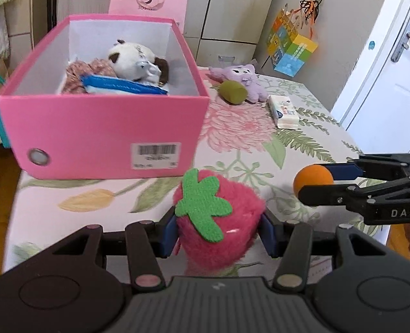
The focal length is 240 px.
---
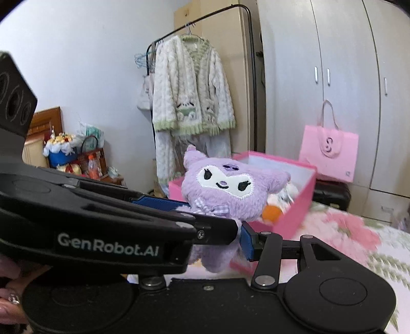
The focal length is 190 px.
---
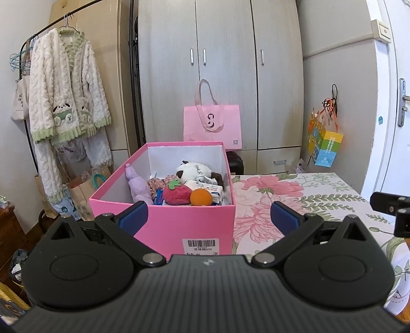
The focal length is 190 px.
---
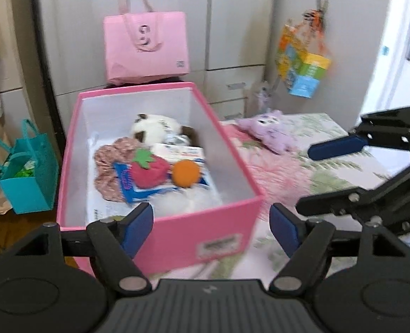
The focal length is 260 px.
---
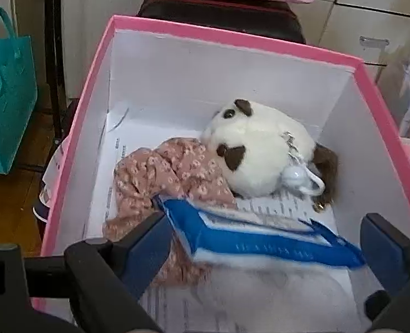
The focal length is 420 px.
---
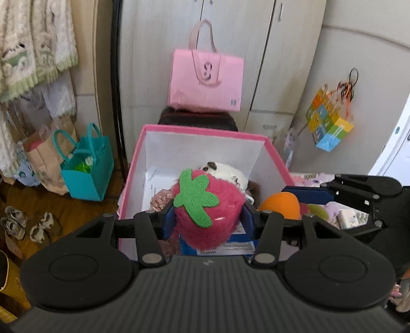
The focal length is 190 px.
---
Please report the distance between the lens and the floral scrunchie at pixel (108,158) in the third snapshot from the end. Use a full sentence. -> The range from the camera to the floral scrunchie at pixel (108,158) in the third snapshot from the end is 15 inches.
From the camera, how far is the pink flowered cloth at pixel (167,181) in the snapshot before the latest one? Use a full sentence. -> From where the picture was taken, the pink flowered cloth at pixel (167,181) in the snapshot before the latest one is about 11 inches away.
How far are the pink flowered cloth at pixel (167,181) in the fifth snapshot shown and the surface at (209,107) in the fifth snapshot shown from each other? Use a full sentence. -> In the real scene, the pink flowered cloth at pixel (167,181) in the fifth snapshot shown and the surface at (209,107) in the fifth snapshot shown are separated by 4 inches, point to point.
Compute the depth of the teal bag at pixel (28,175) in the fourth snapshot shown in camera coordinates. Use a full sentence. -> Relative to the camera, the teal bag at pixel (28,175) in the fourth snapshot shown sits at a depth of 33 inches.
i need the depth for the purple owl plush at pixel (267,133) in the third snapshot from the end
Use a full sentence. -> The camera depth at the purple owl plush at pixel (267,133) in the third snapshot from the end is 19 inches.
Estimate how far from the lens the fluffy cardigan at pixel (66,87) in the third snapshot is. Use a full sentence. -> Measured from the camera, the fluffy cardigan at pixel (66,87) in the third snapshot is 29 inches away.
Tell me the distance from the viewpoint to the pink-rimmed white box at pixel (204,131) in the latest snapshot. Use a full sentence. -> The pink-rimmed white box at pixel (204,131) in the latest snapshot sits 12 inches from the camera.
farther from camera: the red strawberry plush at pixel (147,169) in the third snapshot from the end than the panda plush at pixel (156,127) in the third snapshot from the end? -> no
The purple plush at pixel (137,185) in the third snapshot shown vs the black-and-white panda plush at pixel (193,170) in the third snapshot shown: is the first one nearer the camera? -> yes
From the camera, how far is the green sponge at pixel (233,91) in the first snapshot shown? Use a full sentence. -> As far as I can tell, the green sponge at pixel (233,91) in the first snapshot shown is 16 inches from the camera.
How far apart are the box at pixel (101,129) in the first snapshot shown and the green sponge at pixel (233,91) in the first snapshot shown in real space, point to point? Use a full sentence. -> The box at pixel (101,129) in the first snapshot shown and the green sponge at pixel (233,91) in the first snapshot shown sit about 10 inches from each other.
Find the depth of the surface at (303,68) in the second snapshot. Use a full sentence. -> The camera is separated from the surface at (303,68) in the second snapshot by 33 inches.
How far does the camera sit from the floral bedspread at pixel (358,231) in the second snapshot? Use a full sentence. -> The camera's distance to the floral bedspread at pixel (358,231) in the second snapshot comes out to 13 inches.
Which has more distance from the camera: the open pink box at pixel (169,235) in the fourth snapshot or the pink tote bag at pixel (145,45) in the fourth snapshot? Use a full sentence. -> Seen from the camera, of the pink tote bag at pixel (145,45) in the fourth snapshot and the open pink box at pixel (169,235) in the fourth snapshot the further one is the pink tote bag.
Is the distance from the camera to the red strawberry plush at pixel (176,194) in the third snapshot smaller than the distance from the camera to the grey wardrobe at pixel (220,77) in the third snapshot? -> yes
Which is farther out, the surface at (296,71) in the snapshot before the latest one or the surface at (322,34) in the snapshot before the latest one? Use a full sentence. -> Of the surface at (296,71) in the snapshot before the latest one and the surface at (322,34) in the snapshot before the latest one, the more distant from the viewpoint is the surface at (322,34) in the snapshot before the latest one.
